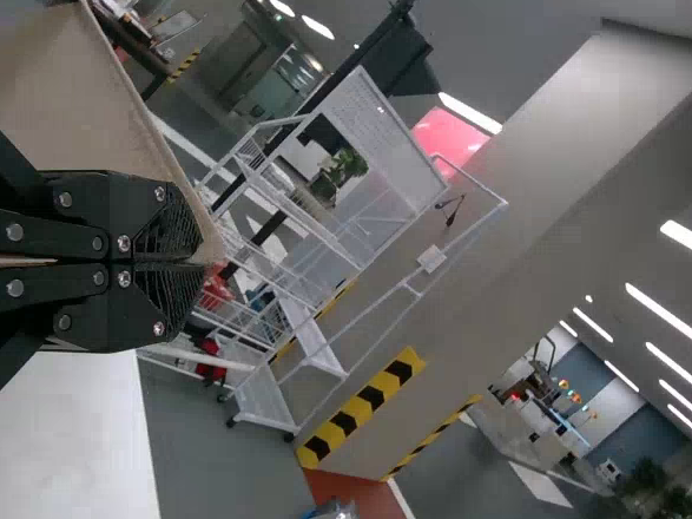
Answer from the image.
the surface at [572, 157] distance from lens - 7.0 feet
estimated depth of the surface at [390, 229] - 8.4 feet
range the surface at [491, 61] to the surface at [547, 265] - 8.3 feet
